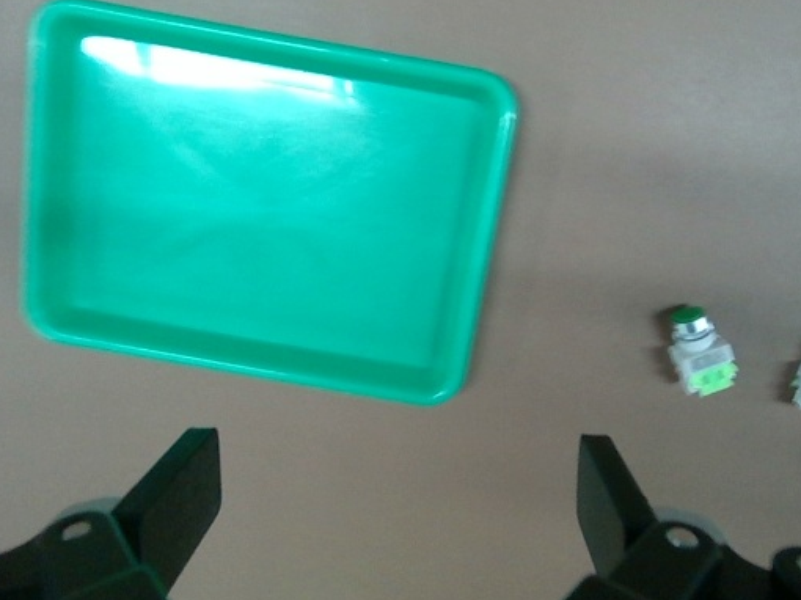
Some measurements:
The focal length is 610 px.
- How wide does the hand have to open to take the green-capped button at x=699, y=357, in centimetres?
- Probably around 4.3 centimetres.
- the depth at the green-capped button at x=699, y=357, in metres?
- Around 0.458 metres.
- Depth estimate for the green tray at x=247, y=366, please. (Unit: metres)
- Approximately 0.465 metres.
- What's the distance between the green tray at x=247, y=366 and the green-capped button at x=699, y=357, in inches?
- I'd say 13.5 inches.
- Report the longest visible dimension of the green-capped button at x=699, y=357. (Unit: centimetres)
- 6.9 centimetres or so.
